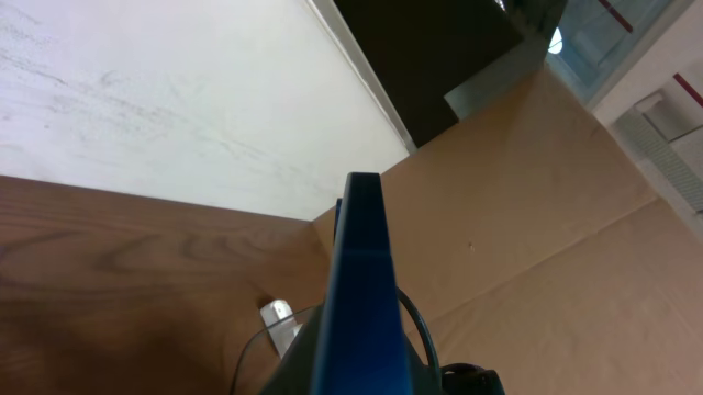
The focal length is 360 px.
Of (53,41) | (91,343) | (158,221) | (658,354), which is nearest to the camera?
(53,41)

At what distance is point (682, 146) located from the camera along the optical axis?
8.895 feet

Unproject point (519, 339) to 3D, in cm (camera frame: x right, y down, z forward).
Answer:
(37.7, 32.4, 81.0)

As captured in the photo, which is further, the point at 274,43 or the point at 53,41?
the point at 274,43

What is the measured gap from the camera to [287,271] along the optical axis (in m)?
0.786

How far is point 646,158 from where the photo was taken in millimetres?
2790

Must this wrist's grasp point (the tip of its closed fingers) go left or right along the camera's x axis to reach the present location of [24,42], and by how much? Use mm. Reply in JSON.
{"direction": "left", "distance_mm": 250}

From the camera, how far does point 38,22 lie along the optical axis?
0.263 metres

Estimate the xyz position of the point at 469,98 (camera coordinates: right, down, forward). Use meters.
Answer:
(0.319, -0.276, 0.984)

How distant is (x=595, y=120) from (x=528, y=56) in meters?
0.247

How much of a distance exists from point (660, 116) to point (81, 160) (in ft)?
12.081

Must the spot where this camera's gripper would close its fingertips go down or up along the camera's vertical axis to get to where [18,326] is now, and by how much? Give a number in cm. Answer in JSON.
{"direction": "down", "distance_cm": 7.7}

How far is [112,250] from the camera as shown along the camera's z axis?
1.403 ft

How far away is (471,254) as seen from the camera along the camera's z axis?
2.910 feet

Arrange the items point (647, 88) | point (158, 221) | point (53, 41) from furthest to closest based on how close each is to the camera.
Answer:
point (647, 88), point (158, 221), point (53, 41)

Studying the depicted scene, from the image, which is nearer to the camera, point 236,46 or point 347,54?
point 236,46

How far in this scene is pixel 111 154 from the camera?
418 millimetres

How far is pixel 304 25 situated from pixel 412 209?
0.653 m

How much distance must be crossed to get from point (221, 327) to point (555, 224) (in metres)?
0.740

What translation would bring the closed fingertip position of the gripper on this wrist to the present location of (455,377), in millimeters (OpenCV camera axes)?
(76, 100, 168)

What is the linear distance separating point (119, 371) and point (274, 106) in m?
0.358

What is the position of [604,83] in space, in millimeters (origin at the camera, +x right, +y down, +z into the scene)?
(1512, -688, 2131)

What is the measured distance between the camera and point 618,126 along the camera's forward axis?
2.903 meters

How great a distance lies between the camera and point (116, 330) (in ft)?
1.235

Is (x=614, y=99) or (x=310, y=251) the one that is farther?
(x=614, y=99)

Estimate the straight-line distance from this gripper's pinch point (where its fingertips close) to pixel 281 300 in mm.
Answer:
583

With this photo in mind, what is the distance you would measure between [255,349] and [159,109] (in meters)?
0.375
